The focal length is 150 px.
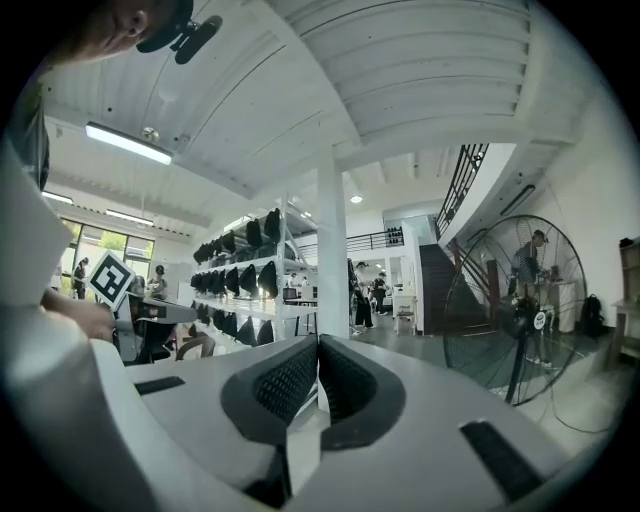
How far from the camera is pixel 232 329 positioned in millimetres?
1189

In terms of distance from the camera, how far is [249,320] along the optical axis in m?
1.058

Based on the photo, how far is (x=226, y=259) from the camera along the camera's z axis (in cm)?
173.0

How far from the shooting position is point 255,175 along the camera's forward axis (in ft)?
6.504

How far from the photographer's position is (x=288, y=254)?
4.573 ft

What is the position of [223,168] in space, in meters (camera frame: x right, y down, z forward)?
(-1.407, -1.264, 1.739)

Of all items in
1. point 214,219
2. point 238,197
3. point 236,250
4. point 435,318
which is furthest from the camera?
point 214,219

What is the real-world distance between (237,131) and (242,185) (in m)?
0.980

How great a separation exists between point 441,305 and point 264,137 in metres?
4.529

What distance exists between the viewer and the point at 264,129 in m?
1.292

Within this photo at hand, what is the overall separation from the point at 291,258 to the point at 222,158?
168.2 cm

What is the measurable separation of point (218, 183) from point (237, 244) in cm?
115.2

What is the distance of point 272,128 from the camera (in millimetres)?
1299

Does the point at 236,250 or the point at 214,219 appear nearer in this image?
the point at 236,250

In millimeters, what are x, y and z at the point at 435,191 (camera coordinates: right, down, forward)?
(5738, -3274, 6112)

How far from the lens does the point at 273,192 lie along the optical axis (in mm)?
2086

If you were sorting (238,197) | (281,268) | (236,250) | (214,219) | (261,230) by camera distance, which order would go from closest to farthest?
(281,268)
(261,230)
(236,250)
(238,197)
(214,219)

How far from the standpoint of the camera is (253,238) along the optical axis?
3.810ft

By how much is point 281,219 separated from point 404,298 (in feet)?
10.239

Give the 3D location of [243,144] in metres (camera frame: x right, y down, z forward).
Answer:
(-0.942, -1.354, 1.436)

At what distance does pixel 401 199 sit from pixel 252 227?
7877 mm

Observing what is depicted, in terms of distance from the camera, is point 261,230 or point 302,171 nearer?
point 261,230
